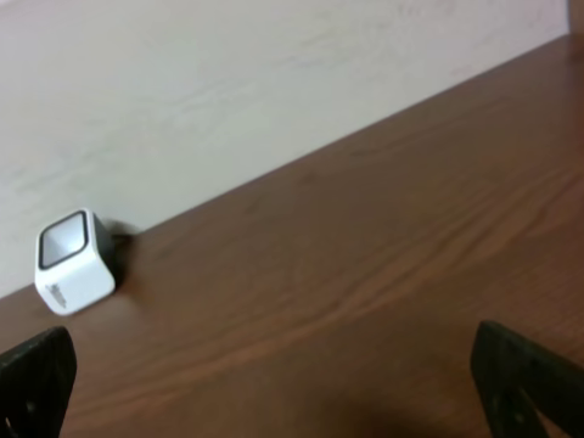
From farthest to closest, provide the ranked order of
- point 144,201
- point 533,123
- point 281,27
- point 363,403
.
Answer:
point 144,201, point 281,27, point 533,123, point 363,403

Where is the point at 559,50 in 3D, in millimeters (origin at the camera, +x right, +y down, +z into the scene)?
(382, -242, 586)

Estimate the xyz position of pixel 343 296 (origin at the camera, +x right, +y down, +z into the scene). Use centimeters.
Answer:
(4.4, 6.6, 34.2)

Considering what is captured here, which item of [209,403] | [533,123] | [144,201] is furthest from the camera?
[144,201]

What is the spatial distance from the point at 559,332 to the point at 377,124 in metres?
0.42

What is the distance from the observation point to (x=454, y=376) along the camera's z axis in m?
0.25

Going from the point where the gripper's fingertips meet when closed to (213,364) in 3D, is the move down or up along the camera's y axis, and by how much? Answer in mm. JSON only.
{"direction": "down", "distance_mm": 89}

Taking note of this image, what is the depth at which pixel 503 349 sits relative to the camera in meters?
0.09

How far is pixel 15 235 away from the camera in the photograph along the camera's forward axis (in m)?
0.57

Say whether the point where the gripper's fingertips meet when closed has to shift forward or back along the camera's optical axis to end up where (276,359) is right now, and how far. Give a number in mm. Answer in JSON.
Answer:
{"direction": "forward", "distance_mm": 217}

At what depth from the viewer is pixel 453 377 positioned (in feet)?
0.82

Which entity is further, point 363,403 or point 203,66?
point 203,66

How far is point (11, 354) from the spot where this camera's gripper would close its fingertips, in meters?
0.05

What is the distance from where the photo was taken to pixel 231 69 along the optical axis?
20.94 inches

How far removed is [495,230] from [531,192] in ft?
0.19

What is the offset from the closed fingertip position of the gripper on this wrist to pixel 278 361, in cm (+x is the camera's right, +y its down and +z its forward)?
(-0.5, 7.7, 21.4)

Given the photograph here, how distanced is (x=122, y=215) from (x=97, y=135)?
128 mm

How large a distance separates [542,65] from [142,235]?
0.63 meters

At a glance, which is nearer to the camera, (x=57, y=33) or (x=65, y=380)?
(x=65, y=380)

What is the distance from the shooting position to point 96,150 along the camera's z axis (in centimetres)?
54.2

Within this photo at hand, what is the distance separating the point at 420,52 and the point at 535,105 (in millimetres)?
174

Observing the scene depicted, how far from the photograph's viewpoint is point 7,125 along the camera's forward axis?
1.649ft

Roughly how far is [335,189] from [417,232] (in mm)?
148

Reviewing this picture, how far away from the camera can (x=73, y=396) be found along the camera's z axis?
1.183 ft

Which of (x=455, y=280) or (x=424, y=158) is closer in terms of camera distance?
(x=455, y=280)

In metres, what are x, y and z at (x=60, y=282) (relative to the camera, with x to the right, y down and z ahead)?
(-0.280, 0.077, 0.457)

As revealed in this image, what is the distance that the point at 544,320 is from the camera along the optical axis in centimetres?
26.0
